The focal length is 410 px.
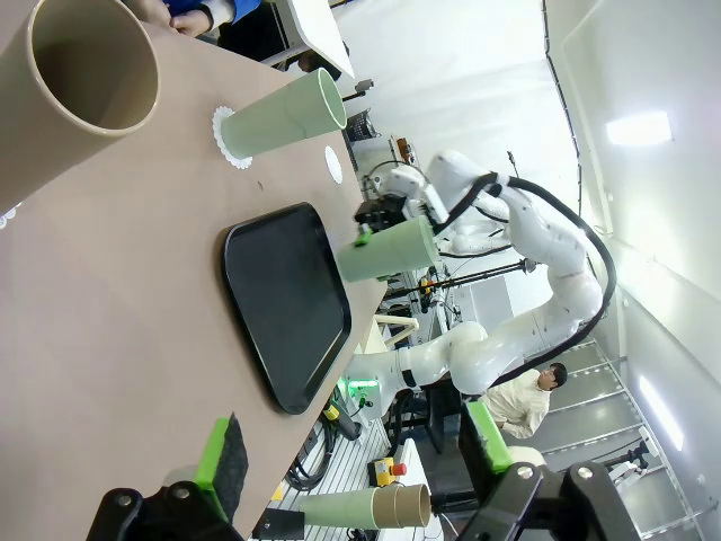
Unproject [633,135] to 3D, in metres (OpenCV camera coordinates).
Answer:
(2.123, -1.075, 2.513)

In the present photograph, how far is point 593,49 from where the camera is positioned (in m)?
2.645

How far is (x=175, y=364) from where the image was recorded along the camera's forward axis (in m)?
0.355

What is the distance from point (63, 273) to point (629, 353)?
459.0 centimetres

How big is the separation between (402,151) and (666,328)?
8.595 feet

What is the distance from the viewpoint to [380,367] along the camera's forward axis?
1059 mm

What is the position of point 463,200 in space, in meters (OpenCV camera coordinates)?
(0.211, -0.151, 0.791)

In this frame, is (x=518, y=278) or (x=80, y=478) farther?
(x=518, y=278)

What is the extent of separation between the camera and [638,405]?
316.6 centimetres

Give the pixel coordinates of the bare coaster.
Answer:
[332, 163]

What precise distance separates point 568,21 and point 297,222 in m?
3.654

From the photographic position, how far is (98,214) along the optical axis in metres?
0.301

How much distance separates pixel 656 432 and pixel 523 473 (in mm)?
4145

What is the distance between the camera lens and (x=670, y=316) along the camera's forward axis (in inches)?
101.23

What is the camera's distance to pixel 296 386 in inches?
21.85

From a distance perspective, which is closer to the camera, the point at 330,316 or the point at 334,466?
the point at 330,316

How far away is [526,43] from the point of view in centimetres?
253.6

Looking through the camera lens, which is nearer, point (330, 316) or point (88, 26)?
point (88, 26)
